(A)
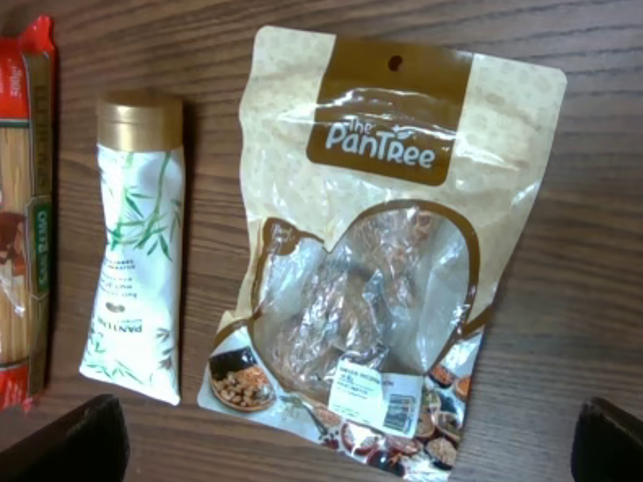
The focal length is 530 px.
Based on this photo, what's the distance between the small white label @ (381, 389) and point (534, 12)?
202 millimeters.
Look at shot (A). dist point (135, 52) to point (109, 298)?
156 millimeters.
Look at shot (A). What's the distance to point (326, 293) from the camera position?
290 millimeters.
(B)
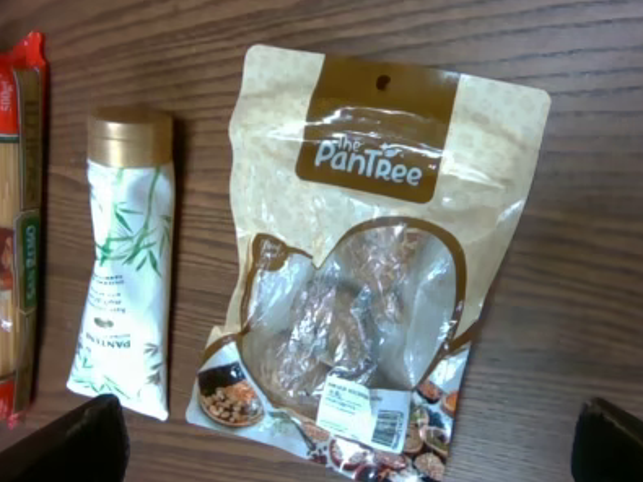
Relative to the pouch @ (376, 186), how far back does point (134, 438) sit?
146 millimeters.
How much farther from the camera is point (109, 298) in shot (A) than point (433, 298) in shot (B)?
67 millimeters.
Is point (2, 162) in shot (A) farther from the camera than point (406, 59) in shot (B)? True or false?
True.
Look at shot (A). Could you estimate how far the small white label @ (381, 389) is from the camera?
282 millimeters.
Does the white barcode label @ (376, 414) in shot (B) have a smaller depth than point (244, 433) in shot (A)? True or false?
True.
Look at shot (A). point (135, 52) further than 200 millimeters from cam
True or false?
True.
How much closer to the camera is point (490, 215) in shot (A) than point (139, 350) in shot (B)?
93 millimeters.
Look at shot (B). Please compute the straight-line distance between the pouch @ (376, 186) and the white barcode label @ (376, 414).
123 millimeters.
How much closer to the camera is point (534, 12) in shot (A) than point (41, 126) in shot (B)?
137 millimeters.
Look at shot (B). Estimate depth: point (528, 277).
263 millimeters.
